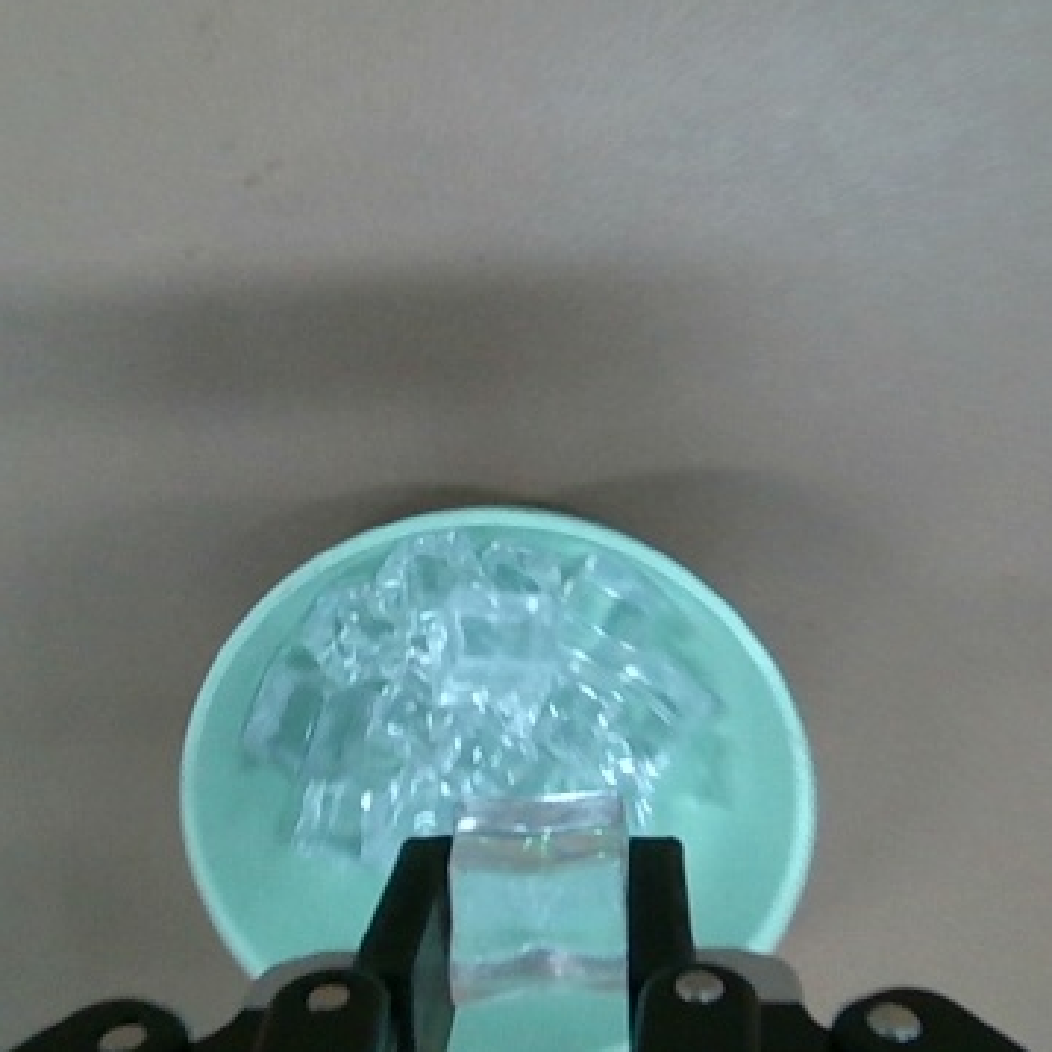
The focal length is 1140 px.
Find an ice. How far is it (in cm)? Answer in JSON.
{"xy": [539, 865], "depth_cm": 14.7}
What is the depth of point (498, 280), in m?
0.269
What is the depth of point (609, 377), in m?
0.274
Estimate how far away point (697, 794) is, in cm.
27.3
